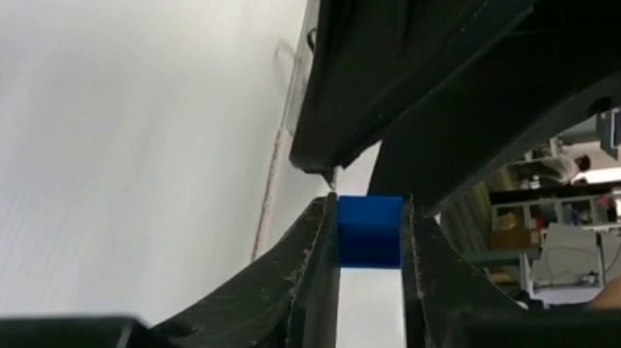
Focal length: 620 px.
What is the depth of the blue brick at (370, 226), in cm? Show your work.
Actual span ≈ 1.7 cm
Edges: (370, 196), (370, 268)
Span in pixels = 268 - 196 = 72 px
Distance from the camera = focal length × actual span / span in pixels = 620 × 1.7 / 72 = 14.6 cm
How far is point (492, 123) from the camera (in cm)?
18.6
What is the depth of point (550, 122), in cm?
18.5
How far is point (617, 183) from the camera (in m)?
4.699
